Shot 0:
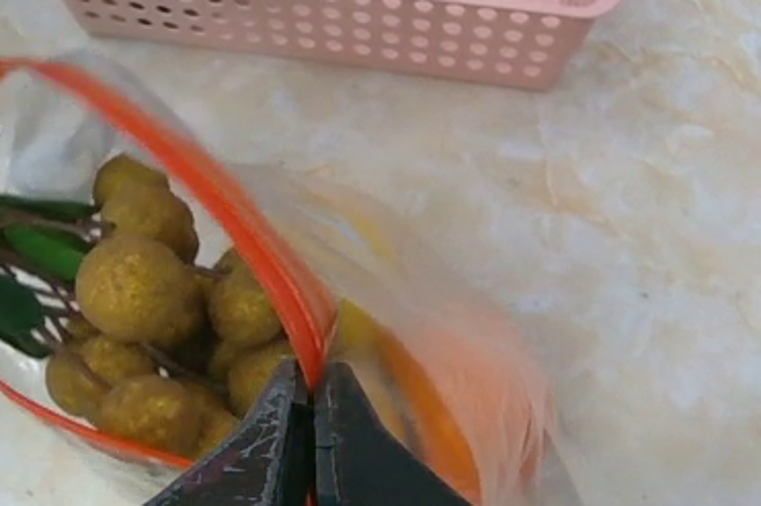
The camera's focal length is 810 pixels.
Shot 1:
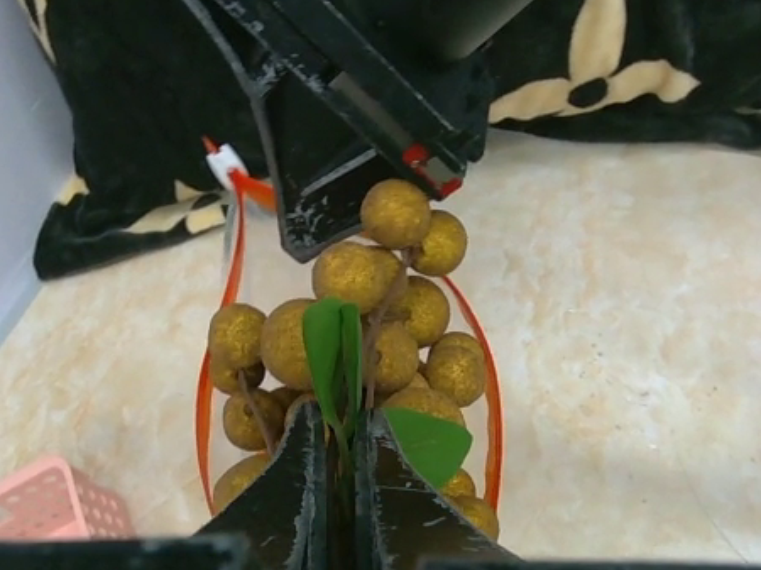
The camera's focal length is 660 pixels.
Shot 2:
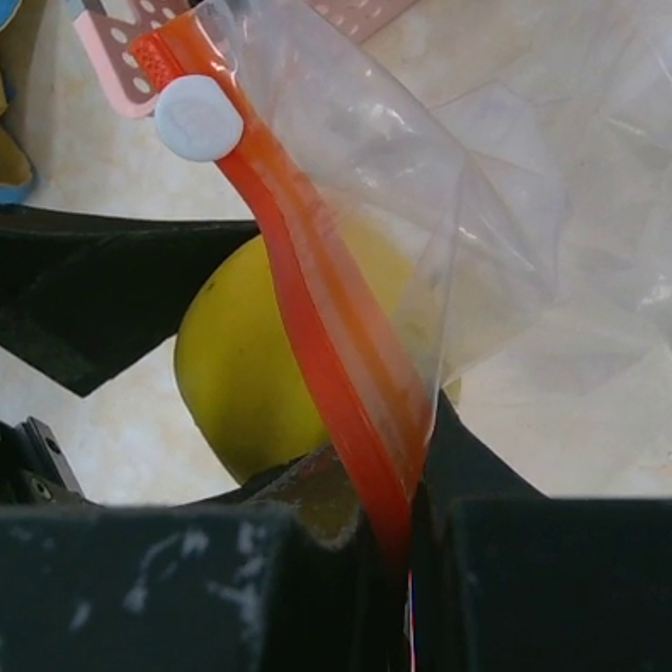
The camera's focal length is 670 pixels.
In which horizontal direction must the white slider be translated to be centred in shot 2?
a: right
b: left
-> a
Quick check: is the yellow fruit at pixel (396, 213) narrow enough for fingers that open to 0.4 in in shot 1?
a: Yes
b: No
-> b
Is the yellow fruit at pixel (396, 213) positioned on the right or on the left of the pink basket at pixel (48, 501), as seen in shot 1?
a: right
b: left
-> a
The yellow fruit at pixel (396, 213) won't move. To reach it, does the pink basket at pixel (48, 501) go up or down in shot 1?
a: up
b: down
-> a
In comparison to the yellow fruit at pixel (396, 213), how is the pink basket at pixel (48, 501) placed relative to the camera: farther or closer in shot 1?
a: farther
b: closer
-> a
